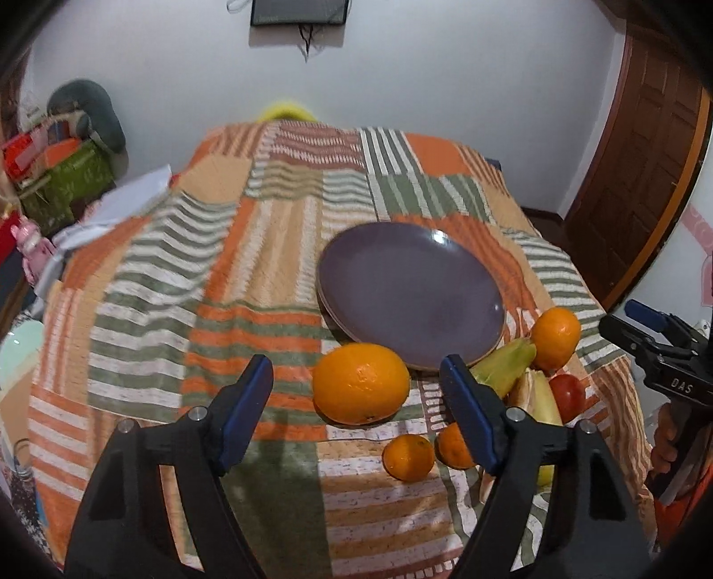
quick q: the spot at <407, 234> farther from cam than the spot at <550, 186>? Answer yes or no. No
Give me the depth of the spot at <338, 254>. Measure in cm. Reply in plain English. The distance between the lens and the spot at <338, 254> is 27.1 cm.
Give me the range from the camera to the spot at <448, 201>. Measure in cm. Reply in plain English. Relative to the camera, the spot at <448, 201> sits at a depth of 40.9 cm.
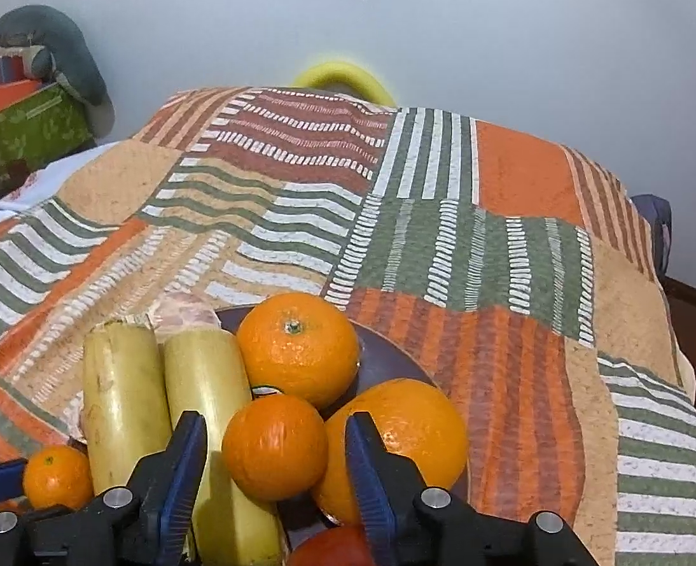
quick q: the spot at <445, 65> farther from cam than the spot at <213, 181>? Answer yes or no. Yes
Give me the depth of the spot at <581, 423>. Measure in cm. Reply in plain English. The distance between the lens and the spot at <581, 423> is 20.0 cm.
Give me the range from the camera to the spot at <4, 137>. Measure in cm. Reply in plain English. Relative to the camera, the spot at <4, 137> sits at a depth of 86.4 cm.
